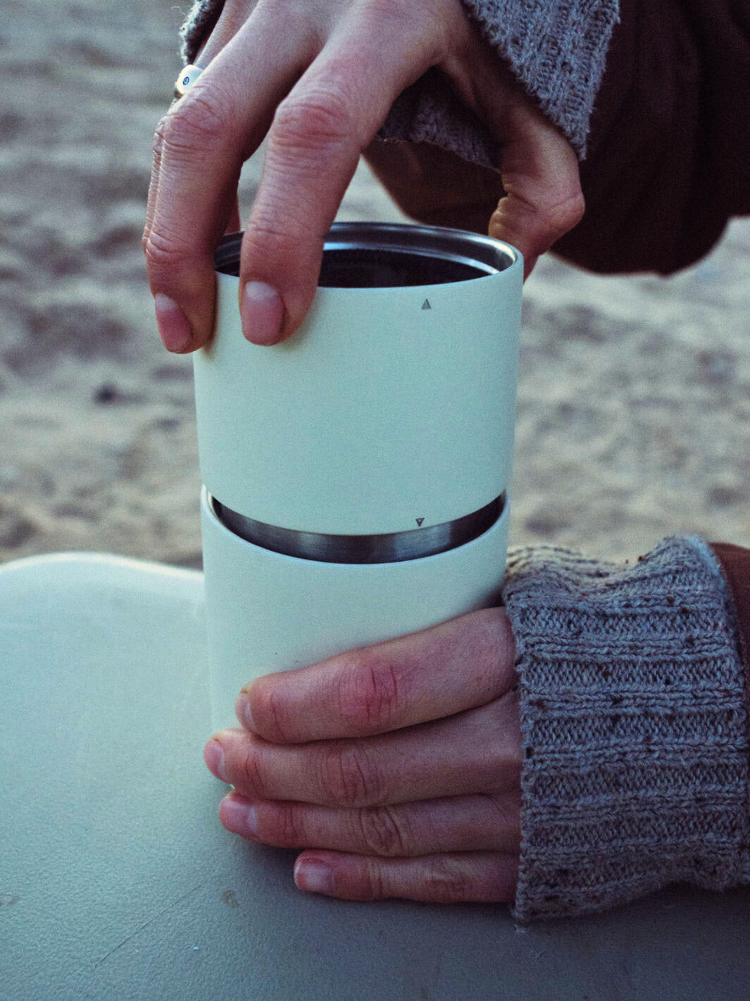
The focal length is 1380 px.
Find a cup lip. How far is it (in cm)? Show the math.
Location: (403, 243)
Opposite edges: (223, 240), (520, 255)
Size in pixels = √((520 − 223)² + (255 − 240)²) = 297 px
Actual size ≈ 7.7 cm
Depth = focal length × actual size / size in pixels = 1380 × 7.7 / 297 = 35.8 cm
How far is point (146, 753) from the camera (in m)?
0.39
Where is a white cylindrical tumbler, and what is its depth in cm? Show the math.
Location: (359, 452)
Opposite edges: (235, 724), (447, 231)
Size in pixels = √((447 − 235)² + (724 − 231)²) = 537 px
Actual size ≈ 12.6 cm
Depth = focal length × actual size / size in pixels = 1380 × 12.6 / 537 = 32.4 cm
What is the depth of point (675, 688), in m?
0.34
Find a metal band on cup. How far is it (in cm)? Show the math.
Location: (362, 543)
Opposite edges: (230, 531), (496, 521)
Size in pixels = √((496 − 230)² + (531 − 521)²) = 266 px
Actual size ≈ 6.4 cm
Depth = focal length × actual size / size in pixels = 1380 × 6.4 / 266 = 33.2 cm
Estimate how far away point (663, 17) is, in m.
0.45
